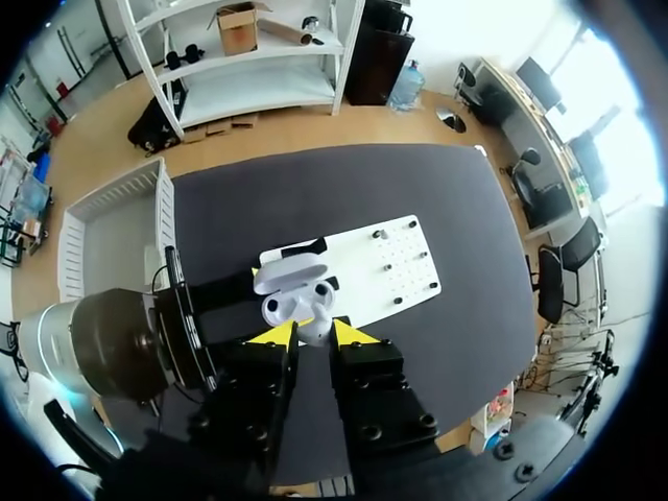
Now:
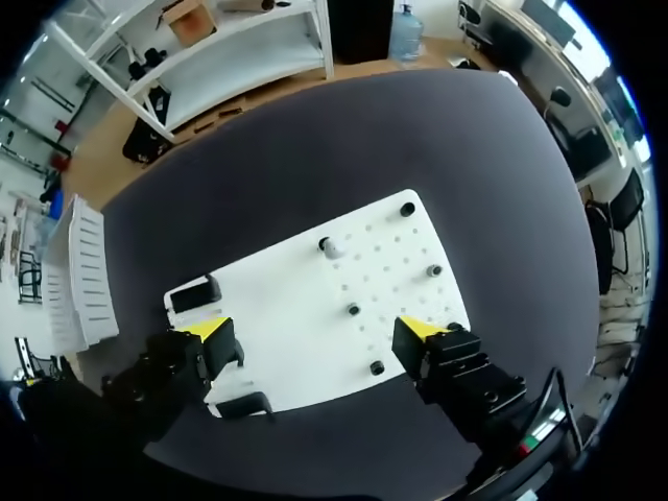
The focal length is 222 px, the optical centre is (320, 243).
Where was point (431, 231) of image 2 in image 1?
[422, 237]
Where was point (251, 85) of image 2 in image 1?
[267, 105]
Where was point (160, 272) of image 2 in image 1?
[253, 238]
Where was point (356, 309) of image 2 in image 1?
[388, 268]
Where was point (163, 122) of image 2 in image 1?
[178, 117]
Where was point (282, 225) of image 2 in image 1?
[351, 222]
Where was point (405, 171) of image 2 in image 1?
[411, 206]
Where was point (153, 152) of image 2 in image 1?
[160, 143]
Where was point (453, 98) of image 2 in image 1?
[440, 166]
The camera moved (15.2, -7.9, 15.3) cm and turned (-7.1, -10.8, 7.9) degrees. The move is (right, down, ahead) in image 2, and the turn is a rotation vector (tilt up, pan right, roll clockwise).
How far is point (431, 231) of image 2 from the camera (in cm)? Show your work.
Same point in image 1: (422, 237)
Lens distortion: too large to triangulate
Depth ≈ 19.0 cm
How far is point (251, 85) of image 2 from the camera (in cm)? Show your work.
Same point in image 1: (267, 105)
Lens distortion: too large to triangulate
Depth ≈ 100.7 cm
